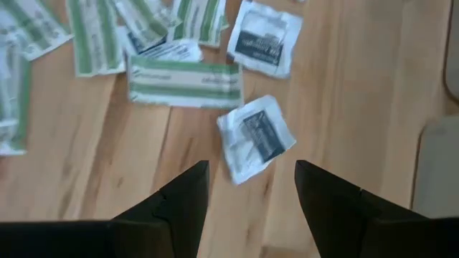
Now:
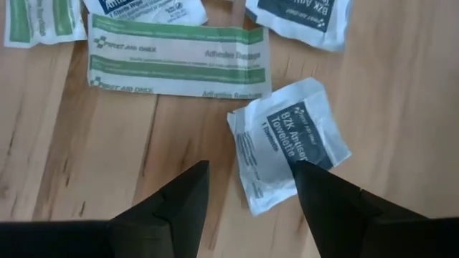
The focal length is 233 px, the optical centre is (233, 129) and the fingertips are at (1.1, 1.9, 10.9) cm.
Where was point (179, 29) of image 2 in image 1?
[186, 65]
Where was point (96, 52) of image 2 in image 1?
[134, 80]
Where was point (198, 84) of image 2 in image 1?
[198, 100]
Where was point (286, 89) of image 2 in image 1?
[253, 103]
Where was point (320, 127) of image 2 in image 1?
[275, 126]
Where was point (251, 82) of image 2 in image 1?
[231, 98]
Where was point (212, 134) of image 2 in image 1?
[206, 132]
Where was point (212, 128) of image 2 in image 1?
[206, 128]
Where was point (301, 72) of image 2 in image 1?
[262, 91]
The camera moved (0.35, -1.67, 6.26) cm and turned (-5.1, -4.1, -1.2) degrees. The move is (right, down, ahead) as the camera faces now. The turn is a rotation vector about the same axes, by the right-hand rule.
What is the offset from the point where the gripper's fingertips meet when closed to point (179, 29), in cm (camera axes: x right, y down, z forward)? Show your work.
Same point in image 1: (186, 65)
Lens distortion: small
Without the rotation = (186, 65) rotated by (5.1, 4.1, 1.2) degrees = (204, 42)
Shift in x = 204 - 179 = 25 px
Pixels from centre = 204 - 233 = -29 px
Depth = (focal length * move right - pixels from centre * move ahead) / shift = (233 * 0.35 - (-29) * 6.26) / 25 = (81.55 - (-181.54)) / 25 = 263.09 / 25 = 10.5 cm
Right of the camera = (x - centre x) * depth / focal length = (179 - 233) * 10.5 / 233 = -2.4 cm
Down from the camera = (y - centre y) * depth / focal length = (29 - 129) * 10.5 / 233 = -4.5 cm
Offset = (right, down, depth) - fingertips = (-2.4, -4.5, 10.5) - (1.1, 1.9, 10.9) = (-3.5, -6.4, -0.4) cm
Between the fingers? no
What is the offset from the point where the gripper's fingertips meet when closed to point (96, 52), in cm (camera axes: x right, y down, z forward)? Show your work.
Same point in image 1: (134, 80)
Lens distortion: small
Without the rotation = (134, 80) rotated by (5.1, 4.1, 1.2) degrees = (152, 58)
Shift in x = 152 - 96 = 56 px
Pixels from centre = 152 - 233 = -81 px
Depth = (focal length * move right - pixels from centre * move ahead) / shift = (233 * 0.35 - (-81) * 6.26) / 56 = (81.55 - (-507.06)) / 56 = 588.61 / 56 = 10.5 cm
Right of the camera = (x - centre x) * depth / focal length = (96 - 233) * 10.5 / 233 = -6.2 cm
Down from the camera = (y - centre y) * depth / focal length = (52 - 129) * 10.5 / 233 = -3.5 cm
Offset = (right, down, depth) - fingertips = (-6.2, -3.5, 10.5) - (1.1, 1.9, 10.9) = (-7.3, -5.4, -0.4) cm
Between the fingers? no
